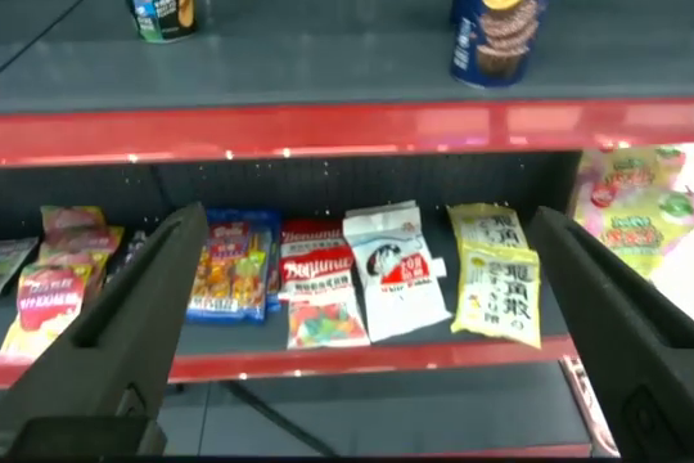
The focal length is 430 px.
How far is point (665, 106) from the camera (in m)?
0.35
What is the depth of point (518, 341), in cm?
63.5
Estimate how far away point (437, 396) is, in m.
0.98
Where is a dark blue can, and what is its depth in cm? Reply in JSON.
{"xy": [499, 23], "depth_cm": 31.8}
